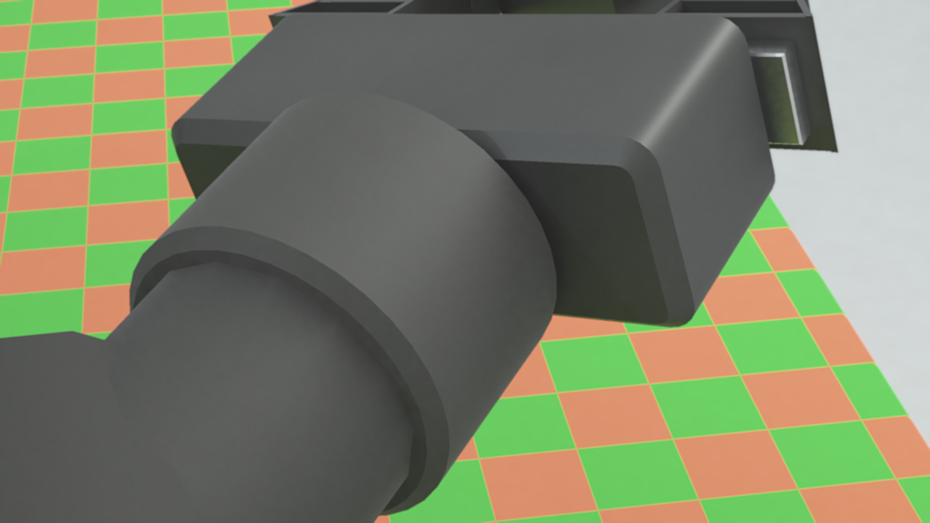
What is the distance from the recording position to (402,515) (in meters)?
0.537

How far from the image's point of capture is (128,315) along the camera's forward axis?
318 mm

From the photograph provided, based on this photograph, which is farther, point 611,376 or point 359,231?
point 611,376

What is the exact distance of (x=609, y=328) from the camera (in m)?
0.624

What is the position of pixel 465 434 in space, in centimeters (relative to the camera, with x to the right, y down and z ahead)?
(0.0, 3.2, 33.1)

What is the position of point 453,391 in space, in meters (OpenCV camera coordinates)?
(-0.002, 0.023, 0.320)

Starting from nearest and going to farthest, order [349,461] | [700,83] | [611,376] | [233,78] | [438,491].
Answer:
[349,461], [700,83], [233,78], [438,491], [611,376]

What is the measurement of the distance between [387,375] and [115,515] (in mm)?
63

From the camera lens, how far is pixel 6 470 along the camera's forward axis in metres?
0.271

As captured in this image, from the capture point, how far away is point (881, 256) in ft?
7.824

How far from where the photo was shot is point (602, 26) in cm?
36.7

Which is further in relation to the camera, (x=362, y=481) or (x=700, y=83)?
(x=700, y=83)

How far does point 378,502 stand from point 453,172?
2.44 inches

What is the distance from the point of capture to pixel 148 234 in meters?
0.683

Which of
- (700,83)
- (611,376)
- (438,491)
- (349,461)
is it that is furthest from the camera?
(611,376)

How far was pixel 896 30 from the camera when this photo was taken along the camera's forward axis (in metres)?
3.023

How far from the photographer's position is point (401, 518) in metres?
0.536

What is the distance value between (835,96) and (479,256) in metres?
2.553

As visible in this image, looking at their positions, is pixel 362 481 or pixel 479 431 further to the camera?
pixel 479 431

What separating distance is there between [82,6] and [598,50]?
1.850ft

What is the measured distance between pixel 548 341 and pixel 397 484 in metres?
0.295

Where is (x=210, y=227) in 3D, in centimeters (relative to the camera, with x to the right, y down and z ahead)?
(-4.5, -0.6, 31.8)
